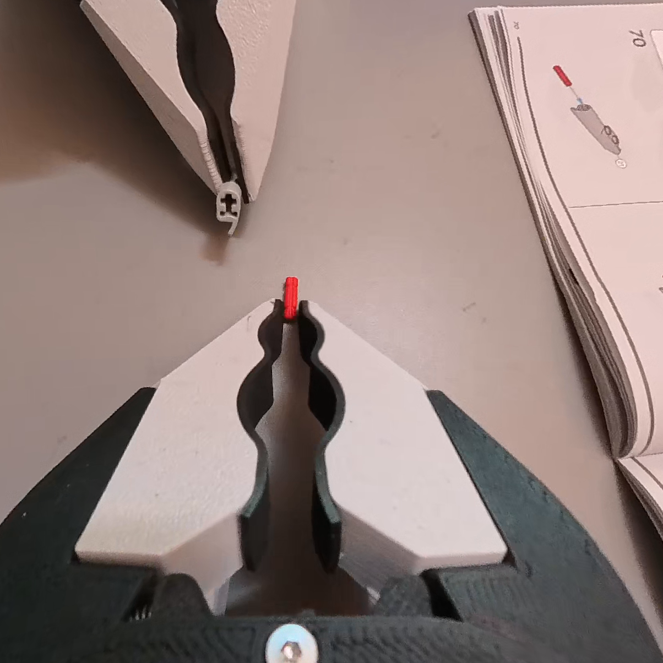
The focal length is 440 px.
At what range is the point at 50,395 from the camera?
13.4 centimetres

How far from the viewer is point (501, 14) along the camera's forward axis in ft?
0.667

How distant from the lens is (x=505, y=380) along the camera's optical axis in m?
0.161

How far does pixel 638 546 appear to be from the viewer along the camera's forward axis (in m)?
0.150

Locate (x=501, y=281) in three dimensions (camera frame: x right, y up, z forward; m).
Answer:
(0.062, 0.018, 0.173)

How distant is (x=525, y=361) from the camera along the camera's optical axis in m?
0.164

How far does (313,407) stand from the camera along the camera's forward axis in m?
0.111

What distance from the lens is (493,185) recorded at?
0.609ft

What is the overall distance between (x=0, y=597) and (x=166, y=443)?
0.104ft

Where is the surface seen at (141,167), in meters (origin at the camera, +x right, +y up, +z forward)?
(-0.073, 0.062, 0.163)

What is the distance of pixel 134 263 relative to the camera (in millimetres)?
152

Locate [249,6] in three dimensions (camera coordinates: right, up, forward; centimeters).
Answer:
(-2.3, 8.7, 12.0)

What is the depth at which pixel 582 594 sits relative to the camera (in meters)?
0.062

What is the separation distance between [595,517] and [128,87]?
0.230m

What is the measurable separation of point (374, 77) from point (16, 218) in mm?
152
